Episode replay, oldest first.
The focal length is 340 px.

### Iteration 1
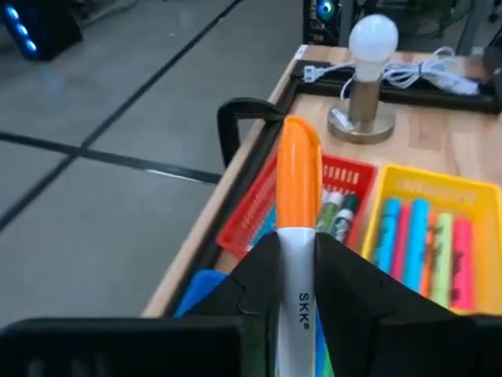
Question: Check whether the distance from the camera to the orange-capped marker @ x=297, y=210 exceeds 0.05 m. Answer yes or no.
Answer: Yes

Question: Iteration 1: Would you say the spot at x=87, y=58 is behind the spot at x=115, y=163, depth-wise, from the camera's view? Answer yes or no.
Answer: Yes

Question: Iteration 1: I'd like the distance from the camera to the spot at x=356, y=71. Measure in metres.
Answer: 0.44 m


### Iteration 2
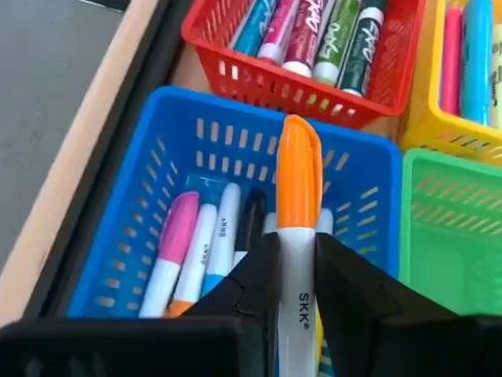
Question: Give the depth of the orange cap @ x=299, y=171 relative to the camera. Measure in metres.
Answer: 0.10 m


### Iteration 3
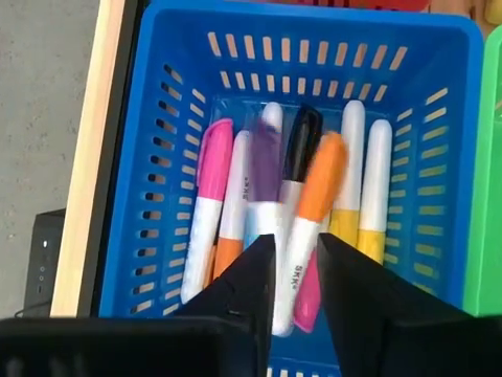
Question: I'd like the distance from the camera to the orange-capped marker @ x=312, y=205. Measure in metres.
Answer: 0.14 m

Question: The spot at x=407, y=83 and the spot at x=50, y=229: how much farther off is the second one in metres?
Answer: 0.42 m

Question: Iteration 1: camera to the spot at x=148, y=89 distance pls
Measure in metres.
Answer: 2.53 m


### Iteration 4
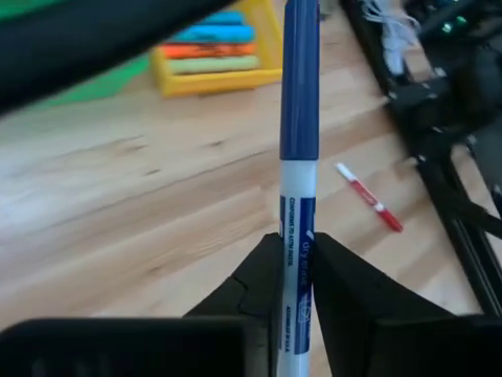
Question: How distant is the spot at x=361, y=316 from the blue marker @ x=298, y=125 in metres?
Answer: 0.06 m

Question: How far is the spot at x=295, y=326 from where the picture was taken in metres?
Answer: 0.10 m

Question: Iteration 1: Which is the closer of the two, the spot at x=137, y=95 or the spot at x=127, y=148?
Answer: The spot at x=127, y=148

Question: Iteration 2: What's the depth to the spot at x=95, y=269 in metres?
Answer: 0.12 m

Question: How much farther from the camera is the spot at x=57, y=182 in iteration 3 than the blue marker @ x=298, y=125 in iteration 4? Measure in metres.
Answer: 0.99 m

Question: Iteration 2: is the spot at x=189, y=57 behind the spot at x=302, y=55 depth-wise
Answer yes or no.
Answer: Yes

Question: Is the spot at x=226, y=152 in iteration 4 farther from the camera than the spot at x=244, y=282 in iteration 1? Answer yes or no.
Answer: Yes

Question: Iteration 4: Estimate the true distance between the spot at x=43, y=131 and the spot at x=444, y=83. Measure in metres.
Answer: 0.52 m

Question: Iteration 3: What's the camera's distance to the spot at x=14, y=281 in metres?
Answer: 1.10 m

